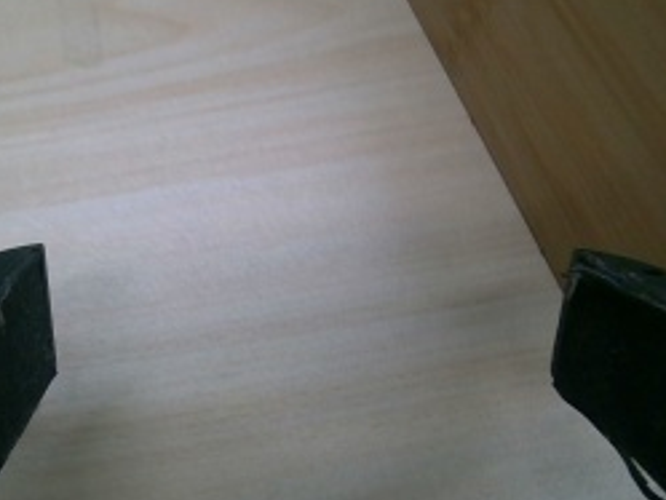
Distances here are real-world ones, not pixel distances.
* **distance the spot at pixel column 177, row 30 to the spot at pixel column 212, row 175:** 1.9 inches
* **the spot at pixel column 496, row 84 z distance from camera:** 5.3 inches
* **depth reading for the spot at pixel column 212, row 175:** 5.1 inches
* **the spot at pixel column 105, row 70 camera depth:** 5.5 inches
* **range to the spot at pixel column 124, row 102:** 5.3 inches
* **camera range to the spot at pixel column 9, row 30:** 5.5 inches
